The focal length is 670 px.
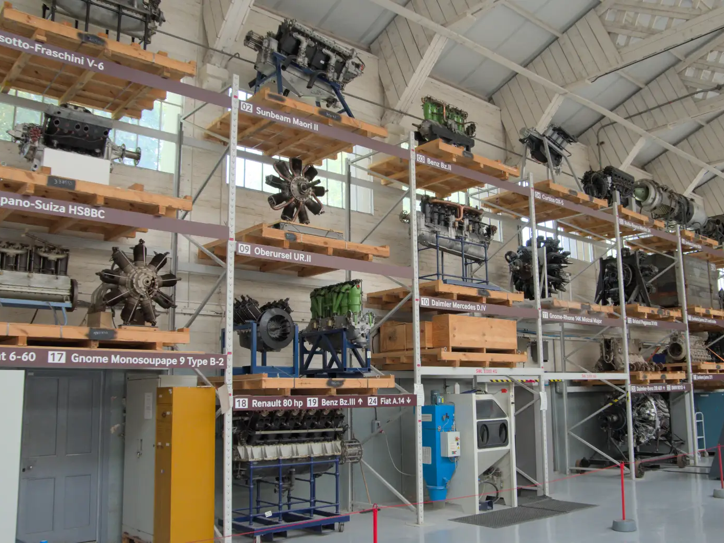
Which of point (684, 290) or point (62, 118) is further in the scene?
point (684, 290)

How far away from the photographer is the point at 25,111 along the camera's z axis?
9.14 metres

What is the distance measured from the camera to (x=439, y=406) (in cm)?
1068

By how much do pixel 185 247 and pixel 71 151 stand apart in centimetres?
227

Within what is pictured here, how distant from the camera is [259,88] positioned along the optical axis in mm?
10709

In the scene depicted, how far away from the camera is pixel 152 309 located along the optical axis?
836 cm

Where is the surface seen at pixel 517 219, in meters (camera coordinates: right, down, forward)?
(3.67, -1.23, 15.69)

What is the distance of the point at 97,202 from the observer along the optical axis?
758 cm

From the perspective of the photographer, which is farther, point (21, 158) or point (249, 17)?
point (249, 17)

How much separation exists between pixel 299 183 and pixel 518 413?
6806 millimetres

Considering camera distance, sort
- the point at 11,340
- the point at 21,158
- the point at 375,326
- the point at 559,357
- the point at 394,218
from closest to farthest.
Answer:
the point at 11,340 < the point at 21,158 < the point at 375,326 < the point at 394,218 < the point at 559,357

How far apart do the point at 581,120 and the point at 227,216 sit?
12.4 metres

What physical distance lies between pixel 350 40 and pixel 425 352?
21.2 feet

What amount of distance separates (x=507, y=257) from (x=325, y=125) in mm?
6089

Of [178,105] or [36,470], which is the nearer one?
[36,470]

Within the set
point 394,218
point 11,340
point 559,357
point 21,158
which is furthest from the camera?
point 559,357

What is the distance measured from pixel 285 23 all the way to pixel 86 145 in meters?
3.37

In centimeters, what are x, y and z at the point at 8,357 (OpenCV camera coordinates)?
(-340, 83, 657)

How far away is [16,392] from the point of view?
6.26 meters

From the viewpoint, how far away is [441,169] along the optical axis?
37.1 feet

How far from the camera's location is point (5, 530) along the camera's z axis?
6006 millimetres

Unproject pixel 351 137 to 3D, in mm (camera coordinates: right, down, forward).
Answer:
(-153, -1984, 9909)

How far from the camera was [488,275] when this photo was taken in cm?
1512
